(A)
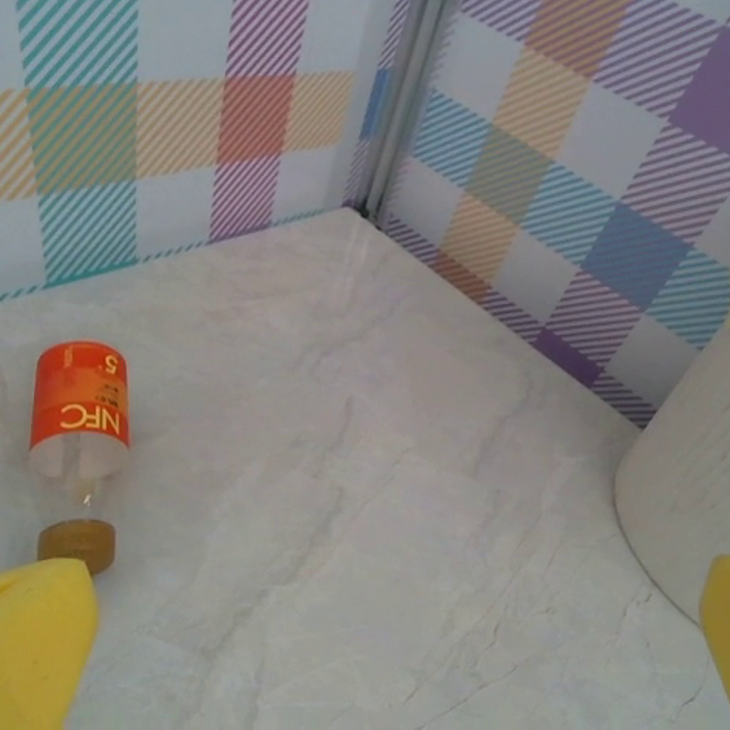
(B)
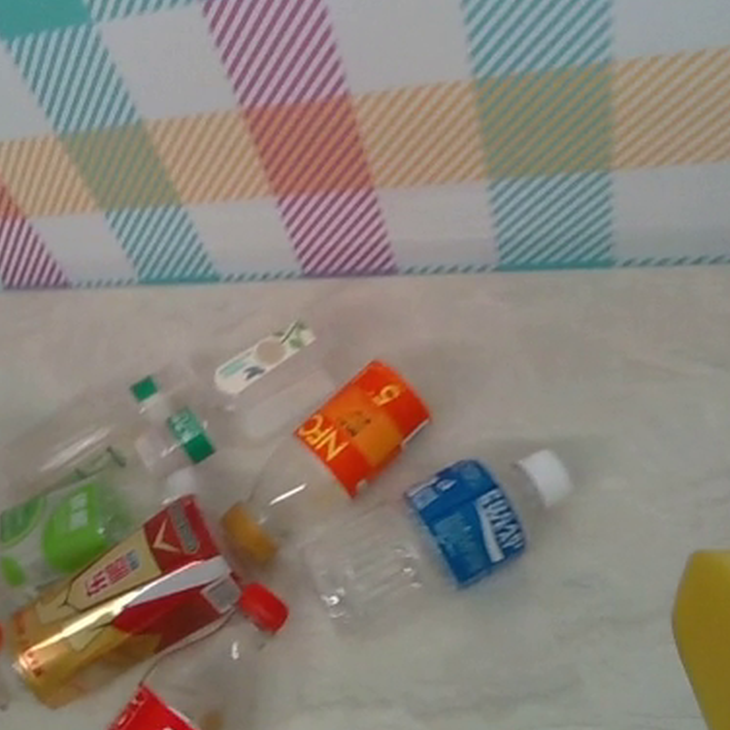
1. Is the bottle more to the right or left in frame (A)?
Left.
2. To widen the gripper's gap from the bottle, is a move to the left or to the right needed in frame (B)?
Right.
